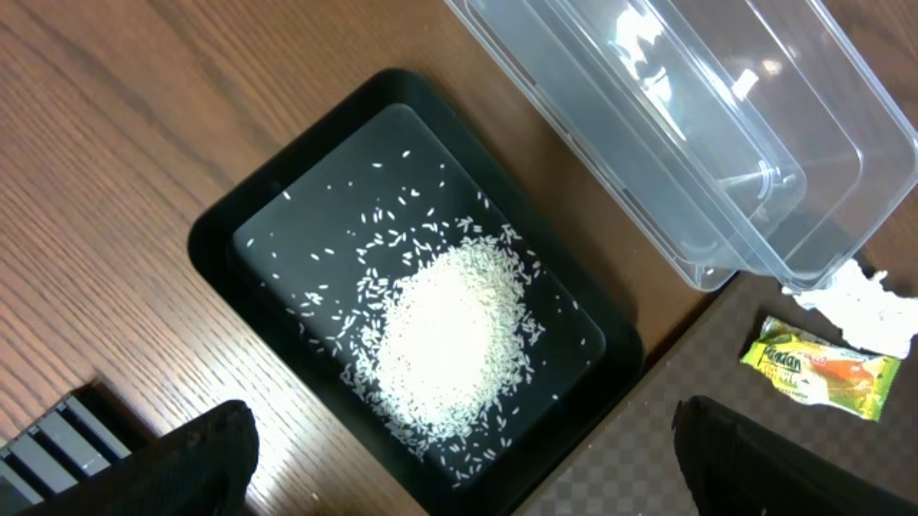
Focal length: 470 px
* **TCP correction for the shallow black tray @ (x=393, y=119):** 4.9 centimetres left, 1.5 centimetres up
* **fingers to the shallow black tray @ (x=393, y=119) forward along the gripper's axis:** 27.6 centimetres
* **axial distance tip to the snack wrapper @ (x=826, y=374):** 22.8 centimetres
* **fingertip distance (the white tissue @ (x=875, y=316)):** 44.8 centimetres
* **the snack wrapper @ (x=826, y=374) left/right of gripper:** right
